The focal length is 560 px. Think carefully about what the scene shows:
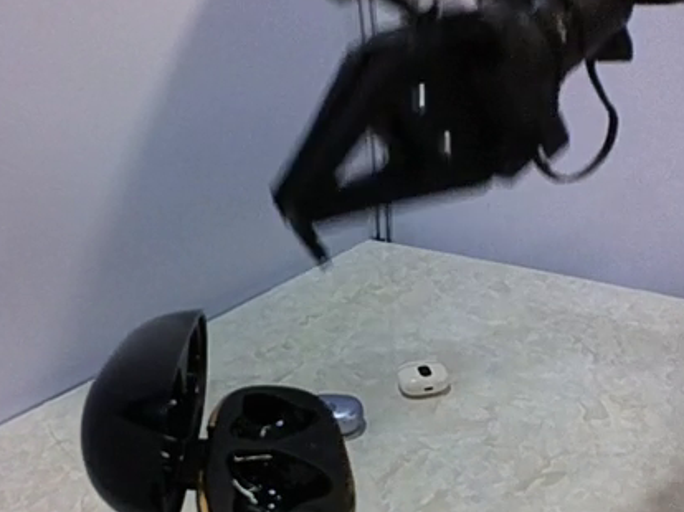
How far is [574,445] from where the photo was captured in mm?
473

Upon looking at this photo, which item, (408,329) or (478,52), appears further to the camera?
(408,329)

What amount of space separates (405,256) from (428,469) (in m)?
0.52

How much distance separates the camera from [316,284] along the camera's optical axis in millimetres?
862

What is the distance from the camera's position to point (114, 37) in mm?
603

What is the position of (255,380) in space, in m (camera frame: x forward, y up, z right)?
(0.616, -0.140, -0.096)

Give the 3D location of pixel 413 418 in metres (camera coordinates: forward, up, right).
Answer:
(0.536, -0.159, 0.073)

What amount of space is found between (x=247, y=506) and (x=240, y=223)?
2.496 feet

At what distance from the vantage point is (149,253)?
0.69 meters

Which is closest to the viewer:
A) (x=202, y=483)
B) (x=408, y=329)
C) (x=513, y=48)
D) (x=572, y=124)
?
(x=202, y=483)

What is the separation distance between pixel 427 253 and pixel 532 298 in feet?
0.79

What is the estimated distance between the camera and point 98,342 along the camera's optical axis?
0.65 m

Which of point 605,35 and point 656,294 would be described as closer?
point 605,35

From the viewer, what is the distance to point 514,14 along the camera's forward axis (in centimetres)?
19.1

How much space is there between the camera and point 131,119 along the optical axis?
64.3 centimetres

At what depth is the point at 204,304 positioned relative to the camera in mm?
782

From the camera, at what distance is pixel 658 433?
18.50 inches

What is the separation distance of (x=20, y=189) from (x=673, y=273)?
90.1cm

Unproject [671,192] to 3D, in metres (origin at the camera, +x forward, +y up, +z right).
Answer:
(0.745, 0.095, 0.495)

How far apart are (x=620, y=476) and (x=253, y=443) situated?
1.497 feet

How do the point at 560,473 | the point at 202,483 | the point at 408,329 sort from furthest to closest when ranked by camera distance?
the point at 408,329, the point at 560,473, the point at 202,483

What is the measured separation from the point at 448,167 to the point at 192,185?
0.58m
